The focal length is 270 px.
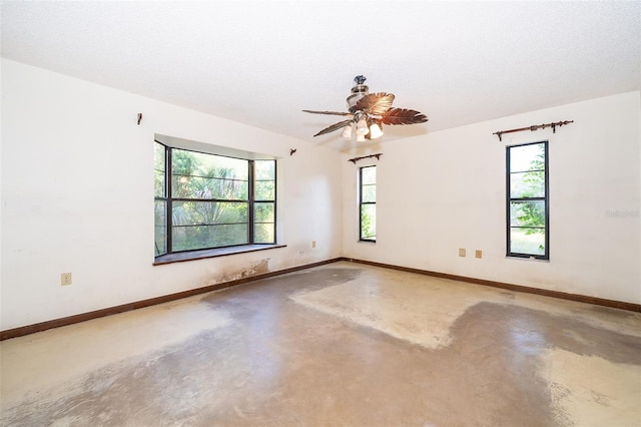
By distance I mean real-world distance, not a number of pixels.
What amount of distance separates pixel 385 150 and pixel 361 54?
314 cm

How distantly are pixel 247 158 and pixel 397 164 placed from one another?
2819 millimetres

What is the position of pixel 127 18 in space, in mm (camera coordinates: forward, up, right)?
(1926, 1403, -1389)

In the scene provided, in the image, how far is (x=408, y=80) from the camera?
2797mm

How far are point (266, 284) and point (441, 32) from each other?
147 inches

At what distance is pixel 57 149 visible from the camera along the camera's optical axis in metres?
2.69

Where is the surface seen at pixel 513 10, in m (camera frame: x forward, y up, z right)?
(1.84, 1.40, 1.33)

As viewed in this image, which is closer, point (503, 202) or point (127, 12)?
point (127, 12)

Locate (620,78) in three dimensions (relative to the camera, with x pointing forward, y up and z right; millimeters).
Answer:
(2793, 1407, 3134)

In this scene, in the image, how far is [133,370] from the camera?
193cm

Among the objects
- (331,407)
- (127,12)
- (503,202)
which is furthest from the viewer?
(503,202)

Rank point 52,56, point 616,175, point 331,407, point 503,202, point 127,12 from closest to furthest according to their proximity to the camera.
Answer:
point 331,407 → point 127,12 → point 52,56 → point 616,175 → point 503,202

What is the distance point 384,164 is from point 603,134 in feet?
9.92

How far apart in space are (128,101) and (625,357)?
17.5 ft

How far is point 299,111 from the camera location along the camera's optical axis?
12.0 ft

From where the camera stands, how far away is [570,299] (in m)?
3.46

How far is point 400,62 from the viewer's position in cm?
246

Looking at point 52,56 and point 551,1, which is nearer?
point 551,1

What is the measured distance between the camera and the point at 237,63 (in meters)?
2.50

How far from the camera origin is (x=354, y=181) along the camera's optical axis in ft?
19.2

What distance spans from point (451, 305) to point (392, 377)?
177 cm

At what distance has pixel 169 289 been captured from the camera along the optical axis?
3.46 meters
